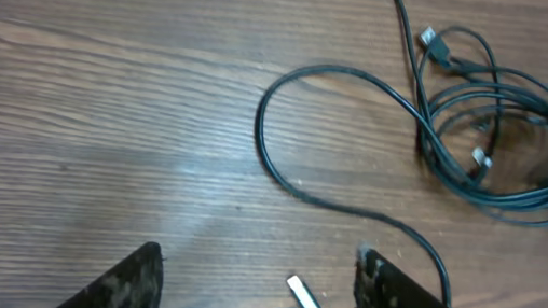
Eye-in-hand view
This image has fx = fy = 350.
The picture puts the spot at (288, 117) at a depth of 25.6 centimeters.
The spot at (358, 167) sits 27.0 centimeters from the camera.
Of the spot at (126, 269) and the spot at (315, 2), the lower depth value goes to the spot at (126, 269).
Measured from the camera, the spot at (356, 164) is 27.0 centimeters away.
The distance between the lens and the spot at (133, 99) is 22.3 centimeters.
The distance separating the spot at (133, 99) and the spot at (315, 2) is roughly 15.9 centimeters.
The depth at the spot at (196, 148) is 23.3 centimeters.
